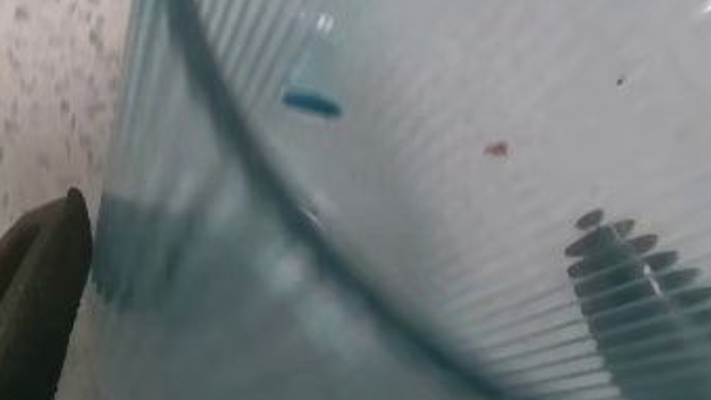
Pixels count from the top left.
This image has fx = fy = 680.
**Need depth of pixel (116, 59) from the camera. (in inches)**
6.7 inches

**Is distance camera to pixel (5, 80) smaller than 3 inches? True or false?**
False

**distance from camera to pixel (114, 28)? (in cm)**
17.3 centimeters

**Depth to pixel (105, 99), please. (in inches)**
6.4 inches

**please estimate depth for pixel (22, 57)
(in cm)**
15.7 centimeters

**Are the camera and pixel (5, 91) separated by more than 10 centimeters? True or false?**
True

